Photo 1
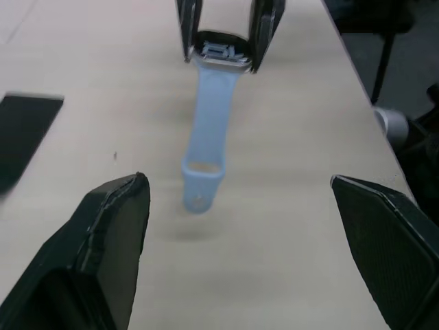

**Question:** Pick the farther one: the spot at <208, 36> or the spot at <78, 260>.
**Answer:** spot at <208, 36>

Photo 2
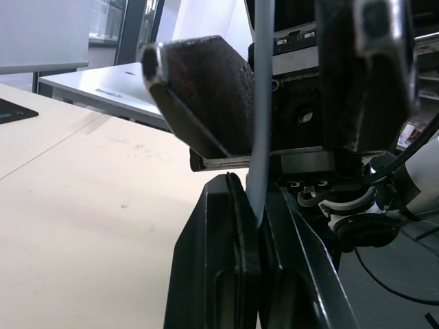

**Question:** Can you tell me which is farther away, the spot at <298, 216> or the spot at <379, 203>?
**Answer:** spot at <379, 203>

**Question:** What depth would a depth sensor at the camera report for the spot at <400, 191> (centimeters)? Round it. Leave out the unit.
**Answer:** 29

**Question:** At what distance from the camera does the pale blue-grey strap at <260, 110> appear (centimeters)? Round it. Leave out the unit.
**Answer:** 6

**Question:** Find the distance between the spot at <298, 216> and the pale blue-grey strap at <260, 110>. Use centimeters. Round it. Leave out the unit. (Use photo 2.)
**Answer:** 3

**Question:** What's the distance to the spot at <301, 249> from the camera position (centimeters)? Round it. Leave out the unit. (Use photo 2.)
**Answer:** 6

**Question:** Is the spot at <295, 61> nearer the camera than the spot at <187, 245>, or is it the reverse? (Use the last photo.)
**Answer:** spot at <187, 245>

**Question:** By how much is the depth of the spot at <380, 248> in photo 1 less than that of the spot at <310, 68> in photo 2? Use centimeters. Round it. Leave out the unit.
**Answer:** 3

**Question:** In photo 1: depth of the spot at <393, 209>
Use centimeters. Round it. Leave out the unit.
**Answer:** 7

